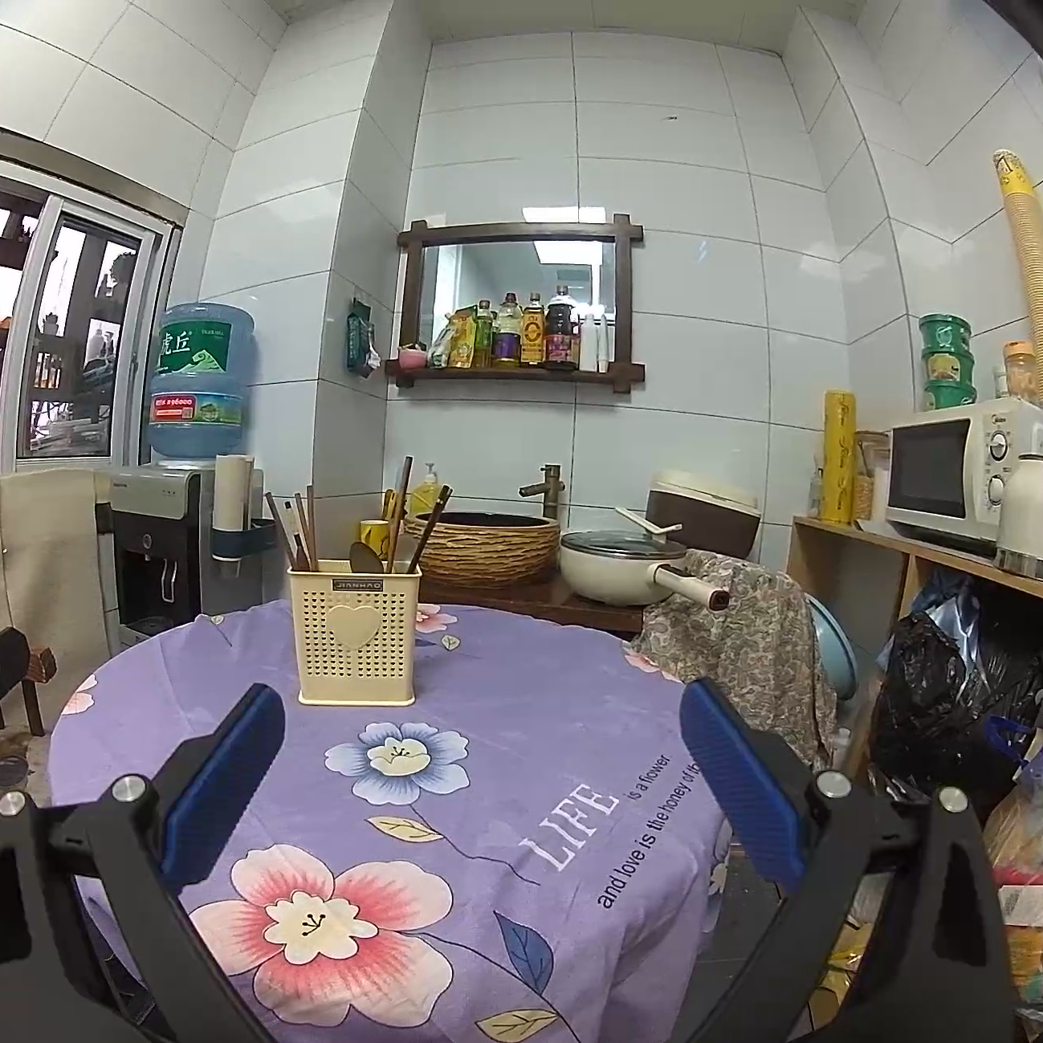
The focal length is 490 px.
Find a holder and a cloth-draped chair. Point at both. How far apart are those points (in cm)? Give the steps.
Holder: at (356, 633), depth ≈ 50.3 cm
Cloth-draped chair: at (743, 633), depth ≈ 89.8 cm
Offset in the image plane ≈ 66.8 cm
Depth offset = 89.8 - 50.3 = 39.5 cm
Straight-line distance = √(offset in the image plane² + depth offset²) = √(66.8² + 39.5²) = 77.6 cm
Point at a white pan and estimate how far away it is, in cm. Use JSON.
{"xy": [625, 565], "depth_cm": 93.2}
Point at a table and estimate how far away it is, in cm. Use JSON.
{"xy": [526, 723], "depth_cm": 49.2}
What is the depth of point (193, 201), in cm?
102.4
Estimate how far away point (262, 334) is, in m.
1.136
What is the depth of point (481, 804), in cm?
35.4
